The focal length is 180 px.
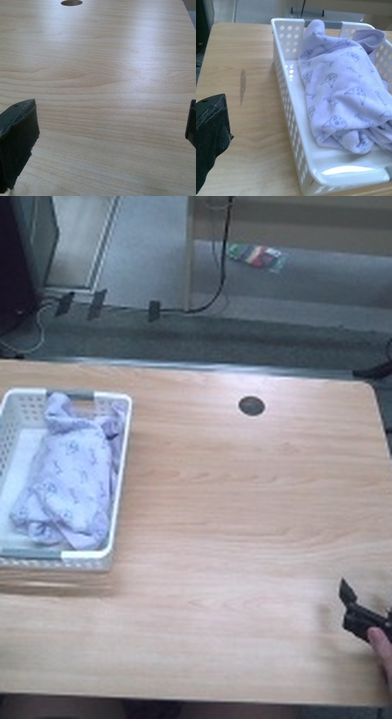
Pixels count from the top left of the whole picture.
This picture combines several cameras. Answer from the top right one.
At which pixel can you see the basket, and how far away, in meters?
(286,77), 0.213 meters

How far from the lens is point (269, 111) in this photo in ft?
0.91

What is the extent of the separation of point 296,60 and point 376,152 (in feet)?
0.77

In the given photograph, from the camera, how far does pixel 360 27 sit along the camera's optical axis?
13.72 inches

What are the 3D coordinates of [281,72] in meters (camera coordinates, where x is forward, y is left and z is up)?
(0.253, 0.018, 0.037)

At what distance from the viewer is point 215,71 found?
1.068ft

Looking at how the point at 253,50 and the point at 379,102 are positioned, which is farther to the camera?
the point at 253,50

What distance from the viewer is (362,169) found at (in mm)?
231

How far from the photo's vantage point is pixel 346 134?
0.23 meters

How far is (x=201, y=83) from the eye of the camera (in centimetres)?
29.9

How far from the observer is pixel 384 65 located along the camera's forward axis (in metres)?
0.33

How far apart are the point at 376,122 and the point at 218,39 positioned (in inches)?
14.31

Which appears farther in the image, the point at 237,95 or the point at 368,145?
the point at 237,95

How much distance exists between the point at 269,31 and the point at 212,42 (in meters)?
0.15

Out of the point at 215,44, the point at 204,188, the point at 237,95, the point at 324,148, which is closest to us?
the point at 204,188

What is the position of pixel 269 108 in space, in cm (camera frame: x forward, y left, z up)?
(28.2, 3.9, -1.8)

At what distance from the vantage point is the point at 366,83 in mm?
253

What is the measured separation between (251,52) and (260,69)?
6.2 centimetres
